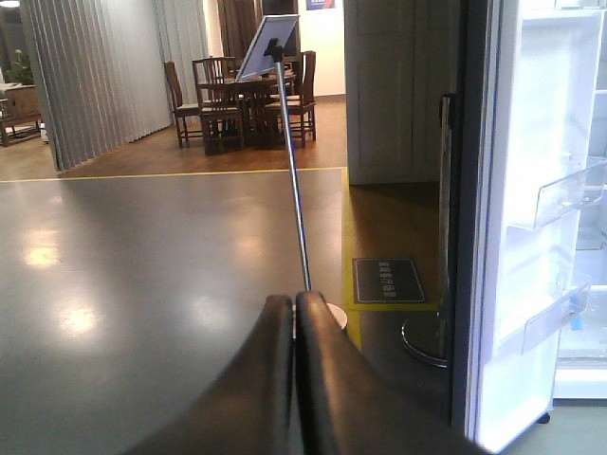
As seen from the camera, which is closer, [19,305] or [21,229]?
[19,305]

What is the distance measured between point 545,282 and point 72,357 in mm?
1587

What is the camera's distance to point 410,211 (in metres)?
2.93

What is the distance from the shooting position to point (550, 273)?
1.08 metres

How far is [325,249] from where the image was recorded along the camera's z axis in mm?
2491

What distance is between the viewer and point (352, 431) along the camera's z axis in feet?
0.20

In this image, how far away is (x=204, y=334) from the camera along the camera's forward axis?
1.81m

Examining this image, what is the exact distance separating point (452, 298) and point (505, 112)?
1.282ft

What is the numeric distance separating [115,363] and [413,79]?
279.4 centimetres

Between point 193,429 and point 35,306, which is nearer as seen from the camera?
point 193,429

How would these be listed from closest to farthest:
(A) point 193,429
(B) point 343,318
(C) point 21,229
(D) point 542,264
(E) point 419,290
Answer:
(A) point 193,429, (D) point 542,264, (B) point 343,318, (E) point 419,290, (C) point 21,229

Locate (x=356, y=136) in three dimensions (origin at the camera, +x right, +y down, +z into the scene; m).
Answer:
(0.499, -0.543, 3.655)

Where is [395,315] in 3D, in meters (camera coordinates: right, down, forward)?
(0.406, 0.425, 1.840)

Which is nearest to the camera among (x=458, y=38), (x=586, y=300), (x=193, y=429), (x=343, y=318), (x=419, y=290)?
(x=193, y=429)

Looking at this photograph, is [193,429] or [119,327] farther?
[119,327]

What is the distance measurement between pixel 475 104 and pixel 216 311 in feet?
4.76

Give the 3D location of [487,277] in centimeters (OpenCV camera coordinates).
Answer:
(37.9, 13.7, 91.3)

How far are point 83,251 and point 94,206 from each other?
3.127ft

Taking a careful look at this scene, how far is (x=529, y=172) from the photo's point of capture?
3.036 ft

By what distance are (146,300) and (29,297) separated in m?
0.60

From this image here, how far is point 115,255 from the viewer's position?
264.6 centimetres

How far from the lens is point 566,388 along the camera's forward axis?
1.32 m

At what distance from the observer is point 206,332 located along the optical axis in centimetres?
182.8
